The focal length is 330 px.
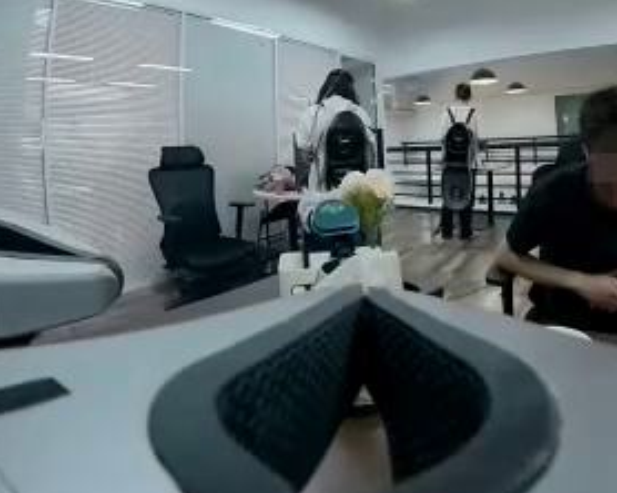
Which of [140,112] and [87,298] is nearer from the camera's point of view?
[87,298]

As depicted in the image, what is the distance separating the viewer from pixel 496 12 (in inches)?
125.13

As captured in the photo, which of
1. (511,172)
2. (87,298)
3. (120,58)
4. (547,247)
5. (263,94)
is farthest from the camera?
(511,172)

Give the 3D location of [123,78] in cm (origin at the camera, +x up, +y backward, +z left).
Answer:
(125.3, -243.4, 159.3)

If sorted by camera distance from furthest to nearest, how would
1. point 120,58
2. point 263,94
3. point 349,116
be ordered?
point 263,94
point 120,58
point 349,116

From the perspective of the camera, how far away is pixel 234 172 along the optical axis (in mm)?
3318

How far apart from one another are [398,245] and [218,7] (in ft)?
10.147

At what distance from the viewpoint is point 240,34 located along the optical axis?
2980mm

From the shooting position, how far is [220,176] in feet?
10.646

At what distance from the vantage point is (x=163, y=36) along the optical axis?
2.522 meters

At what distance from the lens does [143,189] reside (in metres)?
2.810

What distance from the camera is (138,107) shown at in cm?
259.0

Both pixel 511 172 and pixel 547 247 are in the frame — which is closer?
pixel 547 247

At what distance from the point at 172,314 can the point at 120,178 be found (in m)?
2.297

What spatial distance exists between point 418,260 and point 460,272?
45.3cm

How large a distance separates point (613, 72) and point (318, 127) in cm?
493.8

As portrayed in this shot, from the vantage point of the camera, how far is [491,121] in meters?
4.828

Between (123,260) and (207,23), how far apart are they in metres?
2.278

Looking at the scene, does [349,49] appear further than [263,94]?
Yes

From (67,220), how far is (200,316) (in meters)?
2.323

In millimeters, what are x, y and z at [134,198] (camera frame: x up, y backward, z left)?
(330, -2783, 1477)

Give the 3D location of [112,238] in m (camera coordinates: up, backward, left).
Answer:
(-0.013, -2.731, 1.612)

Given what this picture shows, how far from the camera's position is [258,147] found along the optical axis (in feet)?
11.315
